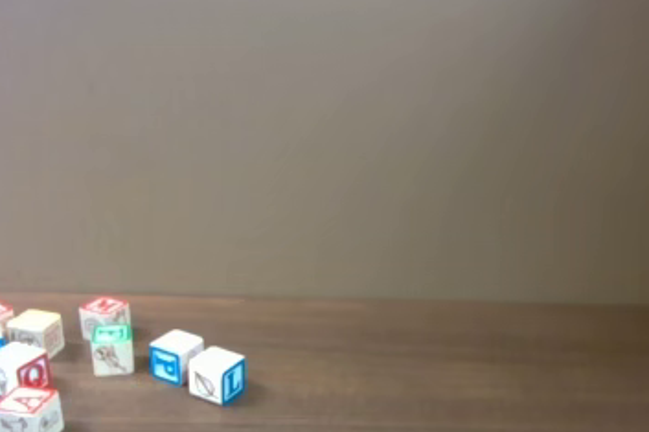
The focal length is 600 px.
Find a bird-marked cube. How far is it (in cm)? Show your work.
Position in the image: (175, 346)
Edge pixels: (163, 379), (183, 331)
Apparent span = √((183 - 163)² + (379 - 331)²) = 52 px
True span ≈ 4.0 cm
Depth = focal length · true span / apparent span = 600 · 4.0 / 52 = 46.2 cm
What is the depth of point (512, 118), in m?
0.586
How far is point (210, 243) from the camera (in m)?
0.600
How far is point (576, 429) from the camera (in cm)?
46.1
